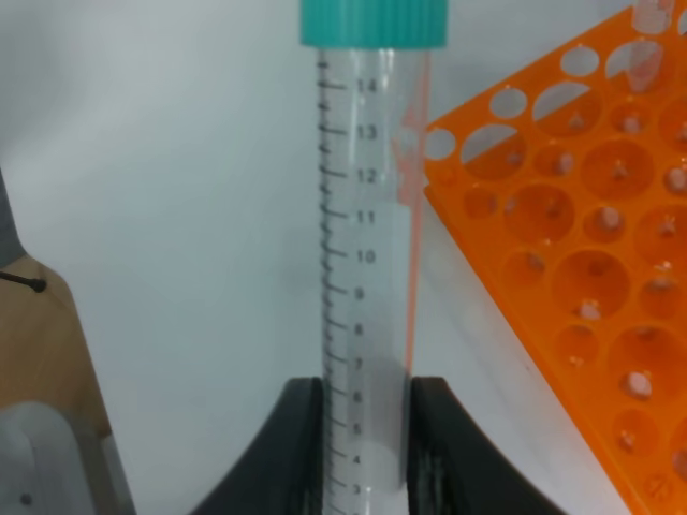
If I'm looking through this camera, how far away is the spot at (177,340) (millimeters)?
369 mm
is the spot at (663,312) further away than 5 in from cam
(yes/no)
yes
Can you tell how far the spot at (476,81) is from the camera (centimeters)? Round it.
37 cm
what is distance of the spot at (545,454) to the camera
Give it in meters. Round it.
0.29 m
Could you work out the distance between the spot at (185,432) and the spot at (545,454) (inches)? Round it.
7 in
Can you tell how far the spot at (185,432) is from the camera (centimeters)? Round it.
35 cm
